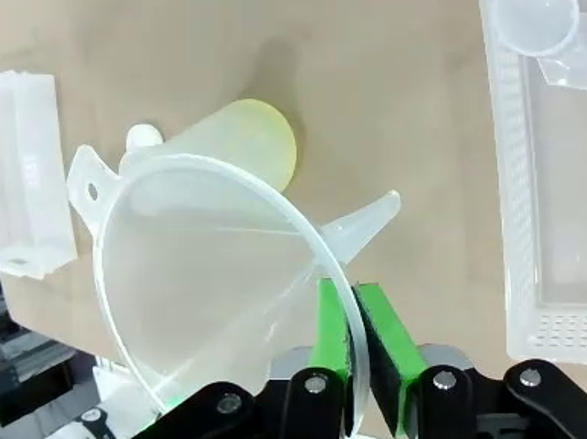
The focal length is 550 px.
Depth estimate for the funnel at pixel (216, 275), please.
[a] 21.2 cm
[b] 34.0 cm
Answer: [a] 21.2 cm
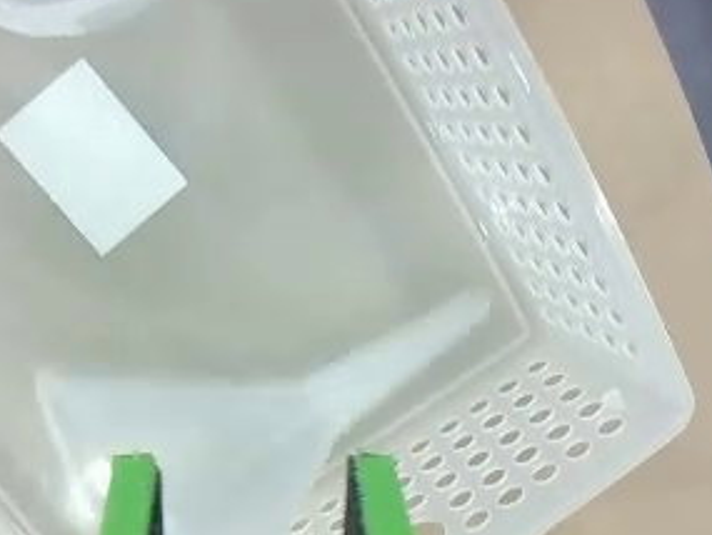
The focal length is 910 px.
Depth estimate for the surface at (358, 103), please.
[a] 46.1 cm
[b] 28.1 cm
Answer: [b] 28.1 cm
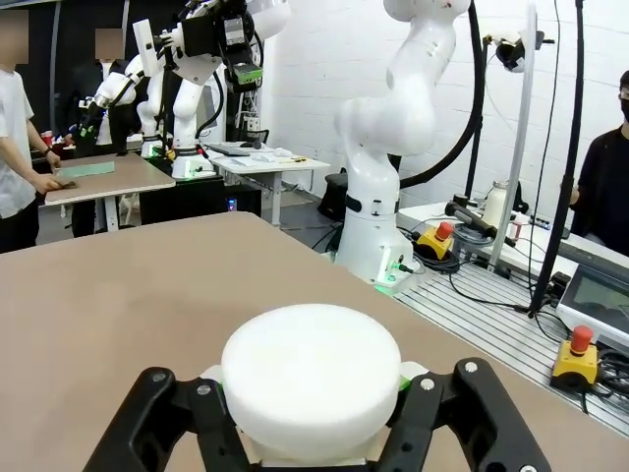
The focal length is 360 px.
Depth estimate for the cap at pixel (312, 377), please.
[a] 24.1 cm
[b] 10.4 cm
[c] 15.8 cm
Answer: [b] 10.4 cm
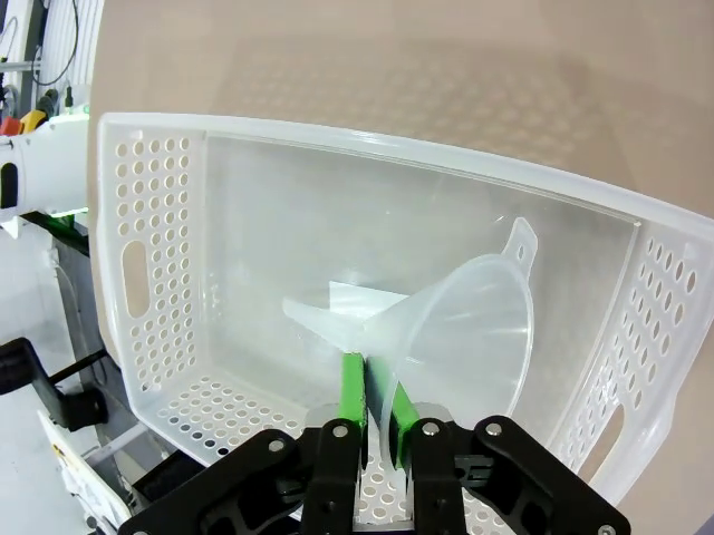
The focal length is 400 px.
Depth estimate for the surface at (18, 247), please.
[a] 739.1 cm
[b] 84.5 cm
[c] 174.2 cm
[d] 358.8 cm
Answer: [c] 174.2 cm
